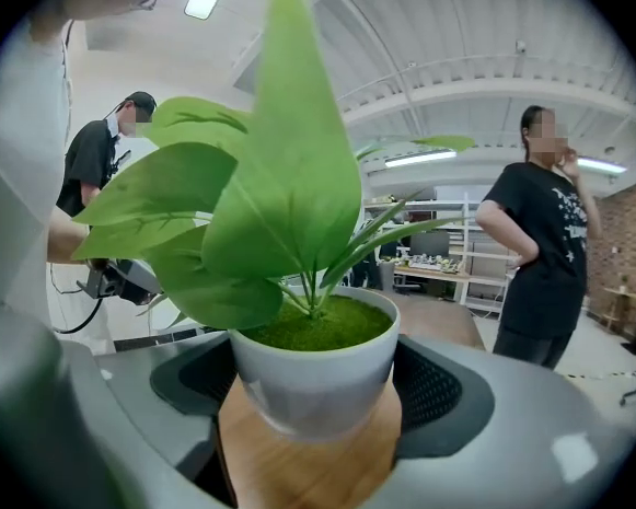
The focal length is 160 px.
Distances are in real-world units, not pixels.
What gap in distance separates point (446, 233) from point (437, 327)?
7.707ft

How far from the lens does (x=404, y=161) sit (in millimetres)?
2389

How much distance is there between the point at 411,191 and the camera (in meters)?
3.511

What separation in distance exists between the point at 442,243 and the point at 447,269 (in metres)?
0.546

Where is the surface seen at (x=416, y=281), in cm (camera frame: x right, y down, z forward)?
(170.9, 46.9, 264.5)

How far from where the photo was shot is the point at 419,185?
10.380 ft

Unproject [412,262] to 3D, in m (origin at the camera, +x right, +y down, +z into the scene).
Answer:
(1.373, 0.108, 2.258)

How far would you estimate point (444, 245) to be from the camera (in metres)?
2.164

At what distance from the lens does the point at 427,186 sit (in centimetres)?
303.0

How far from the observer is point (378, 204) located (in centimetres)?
310.5

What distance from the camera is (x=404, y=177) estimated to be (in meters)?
3.233

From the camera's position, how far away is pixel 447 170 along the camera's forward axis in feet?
8.649

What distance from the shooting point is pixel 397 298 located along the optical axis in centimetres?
80.6

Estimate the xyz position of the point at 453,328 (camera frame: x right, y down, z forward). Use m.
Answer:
(0.460, 0.248, 0.448)
